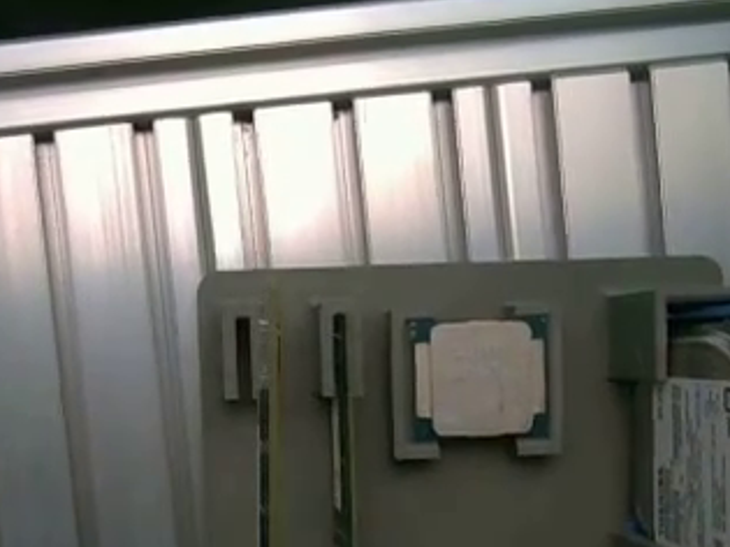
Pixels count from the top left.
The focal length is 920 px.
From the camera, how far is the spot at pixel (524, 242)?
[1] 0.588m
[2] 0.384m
2

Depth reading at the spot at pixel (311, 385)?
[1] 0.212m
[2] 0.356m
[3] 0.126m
2

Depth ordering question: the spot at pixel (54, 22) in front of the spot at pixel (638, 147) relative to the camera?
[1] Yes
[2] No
2

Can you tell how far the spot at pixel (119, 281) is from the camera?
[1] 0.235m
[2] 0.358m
2

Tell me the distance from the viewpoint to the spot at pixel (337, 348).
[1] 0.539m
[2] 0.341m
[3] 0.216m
2

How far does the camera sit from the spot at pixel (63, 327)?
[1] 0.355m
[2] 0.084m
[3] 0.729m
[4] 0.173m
1

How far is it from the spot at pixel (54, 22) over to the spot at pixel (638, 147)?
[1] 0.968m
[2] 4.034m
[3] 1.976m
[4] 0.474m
1

